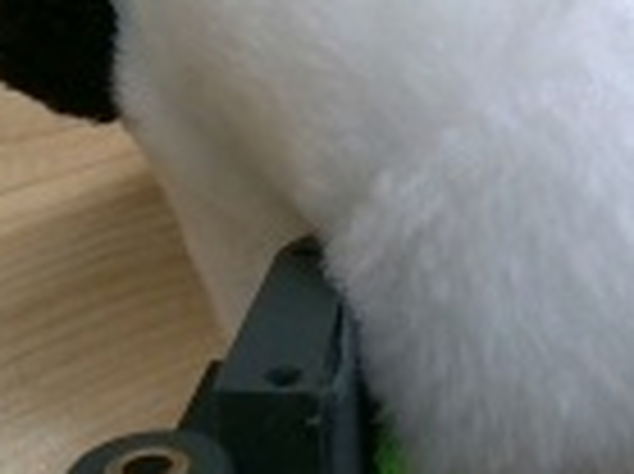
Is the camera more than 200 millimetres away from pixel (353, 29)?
no
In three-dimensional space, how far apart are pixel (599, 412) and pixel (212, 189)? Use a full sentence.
Measured point to point, pixel (599, 412) and pixel (212, 189) are 57 millimetres apart.
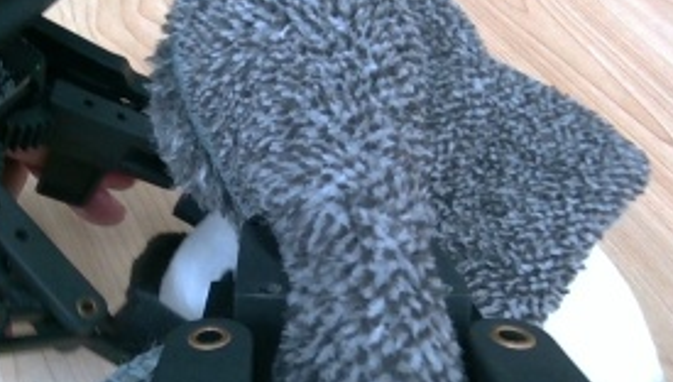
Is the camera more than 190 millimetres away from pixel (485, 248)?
no
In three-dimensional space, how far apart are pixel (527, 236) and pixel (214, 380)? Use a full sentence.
Measured point to point, pixel (527, 236) and pixel (214, 380) are 65 millimetres apart.
